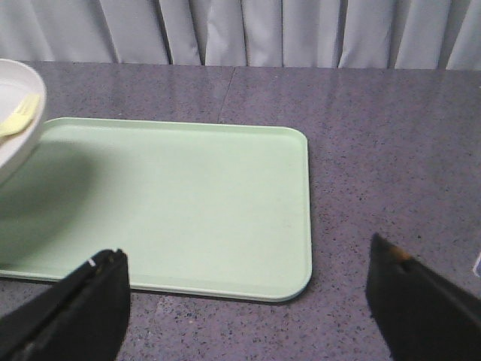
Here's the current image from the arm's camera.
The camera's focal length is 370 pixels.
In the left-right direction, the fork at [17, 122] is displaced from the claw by 9 inches left.
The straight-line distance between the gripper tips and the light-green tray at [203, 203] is 12 inches.
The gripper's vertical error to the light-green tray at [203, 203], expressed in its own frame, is 4 inches down.
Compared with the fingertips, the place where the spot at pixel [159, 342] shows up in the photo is lower.
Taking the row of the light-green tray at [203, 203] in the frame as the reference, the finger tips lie below it.
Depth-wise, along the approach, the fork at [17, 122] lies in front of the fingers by 10 inches.
